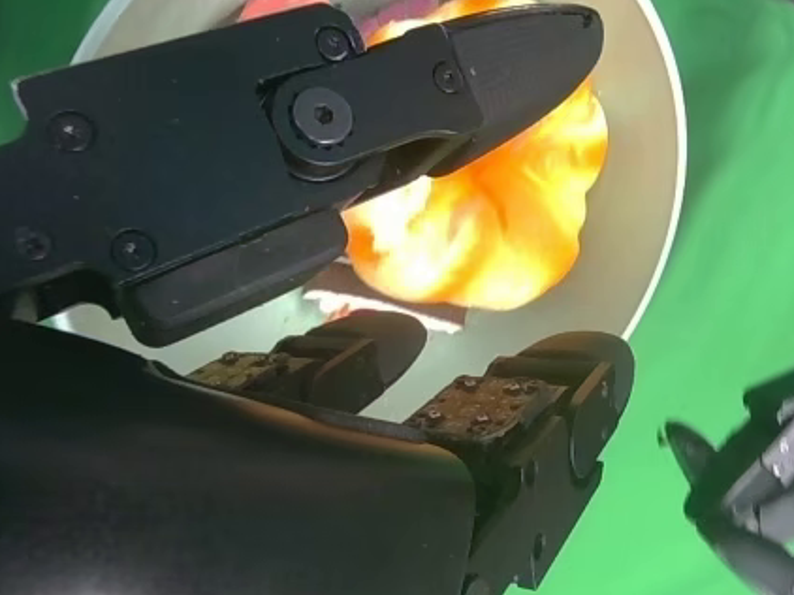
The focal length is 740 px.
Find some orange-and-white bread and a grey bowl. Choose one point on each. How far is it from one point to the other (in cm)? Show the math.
Orange-and-white bread: pixel (482, 215), depth ≈ 24.1 cm
Grey bowl: pixel (640, 55), depth ≈ 22.9 cm
Difference in the image plane ≈ 7.0 cm
Depth difference = 24.1 − 22.9 = 1.2 cm
Distance = √(difference in the image plane² + depth difference²) = √(7.0² + 1.2²) = 7.1 cm
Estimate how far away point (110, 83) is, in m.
0.069
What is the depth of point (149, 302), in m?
0.072
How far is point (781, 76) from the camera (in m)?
0.391
